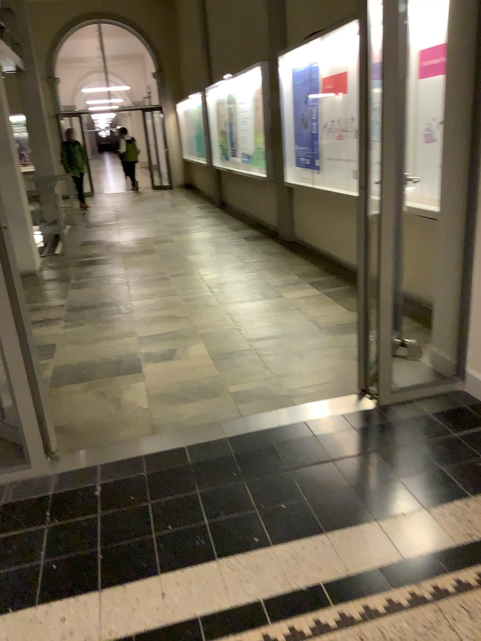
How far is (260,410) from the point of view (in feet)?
9.16

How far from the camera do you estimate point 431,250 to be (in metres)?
3.04

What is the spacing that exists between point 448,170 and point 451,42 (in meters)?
0.58

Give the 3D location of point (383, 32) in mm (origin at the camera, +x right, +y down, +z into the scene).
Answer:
(933, -1823, 3453)

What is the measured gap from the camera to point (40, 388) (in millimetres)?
3020

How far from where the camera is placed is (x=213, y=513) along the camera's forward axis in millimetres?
2080

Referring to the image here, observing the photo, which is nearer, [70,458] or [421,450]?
[421,450]

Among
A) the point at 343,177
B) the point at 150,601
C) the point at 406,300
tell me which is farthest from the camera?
the point at 343,177

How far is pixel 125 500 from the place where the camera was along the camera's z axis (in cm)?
219

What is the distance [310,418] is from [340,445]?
0.28m

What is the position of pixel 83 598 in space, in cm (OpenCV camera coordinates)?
(-51, 93, 173)

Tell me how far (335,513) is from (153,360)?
1843 mm

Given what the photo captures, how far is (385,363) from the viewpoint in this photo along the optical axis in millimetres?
2777

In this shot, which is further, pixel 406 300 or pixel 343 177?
pixel 343 177

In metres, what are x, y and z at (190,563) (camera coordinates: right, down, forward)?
(-0.17, 0.86, 1.84)

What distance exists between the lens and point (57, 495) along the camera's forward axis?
226 centimetres

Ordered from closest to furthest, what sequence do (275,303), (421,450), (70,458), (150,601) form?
(150,601) → (421,450) → (70,458) → (275,303)

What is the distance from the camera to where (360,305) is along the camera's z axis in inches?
108

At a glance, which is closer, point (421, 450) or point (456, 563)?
point (456, 563)

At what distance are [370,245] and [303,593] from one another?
1.61 m

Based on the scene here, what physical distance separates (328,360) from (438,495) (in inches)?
52.7

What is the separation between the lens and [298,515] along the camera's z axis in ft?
6.63

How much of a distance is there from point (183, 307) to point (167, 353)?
96cm
